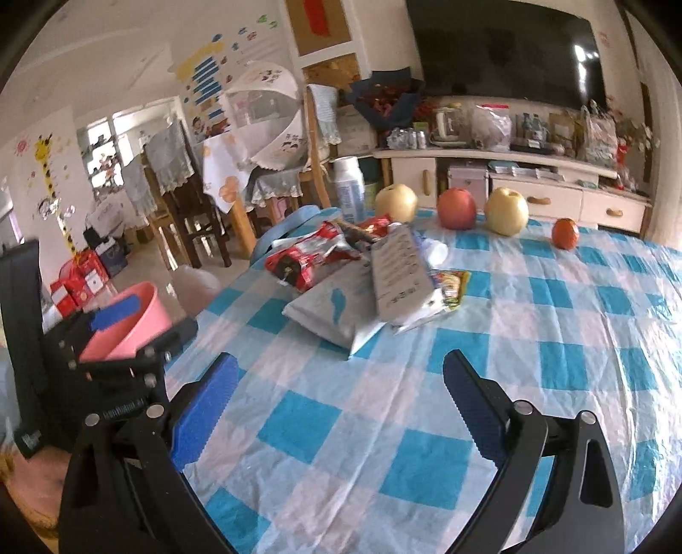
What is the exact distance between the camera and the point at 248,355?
0.268 meters

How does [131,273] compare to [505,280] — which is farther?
[131,273]

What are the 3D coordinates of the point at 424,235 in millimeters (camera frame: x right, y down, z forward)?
(136, -78, 418)

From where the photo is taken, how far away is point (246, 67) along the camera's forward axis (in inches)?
58.74

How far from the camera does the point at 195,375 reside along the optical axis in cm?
25.2

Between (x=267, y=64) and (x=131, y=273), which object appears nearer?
(x=267, y=64)

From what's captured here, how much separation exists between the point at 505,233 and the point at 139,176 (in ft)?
6.130

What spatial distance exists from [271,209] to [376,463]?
1.700 m

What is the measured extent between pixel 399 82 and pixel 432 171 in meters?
0.591

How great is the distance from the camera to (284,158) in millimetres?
1317

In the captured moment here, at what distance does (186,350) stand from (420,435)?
29.0 cm

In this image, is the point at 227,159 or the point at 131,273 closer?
the point at 227,159

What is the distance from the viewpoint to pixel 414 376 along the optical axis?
213mm

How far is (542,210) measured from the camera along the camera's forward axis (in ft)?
3.446

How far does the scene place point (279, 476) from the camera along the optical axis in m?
0.154

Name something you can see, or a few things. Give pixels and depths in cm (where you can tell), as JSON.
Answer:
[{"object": "pink basin", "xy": [128, 320]}, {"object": "grey carton", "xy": [397, 273], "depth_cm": 24.1}, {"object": "red snack wrapper", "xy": [307, 260], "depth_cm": 29.4}, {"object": "white bottle", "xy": [350, 188], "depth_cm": 44.0}, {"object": "yellow wrapper", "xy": [452, 290], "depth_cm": 26.1}, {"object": "silver pouch", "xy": [337, 311], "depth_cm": 25.6}]

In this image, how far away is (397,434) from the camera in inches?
6.75

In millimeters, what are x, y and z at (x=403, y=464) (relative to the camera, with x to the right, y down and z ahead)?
(42, 129, 150)
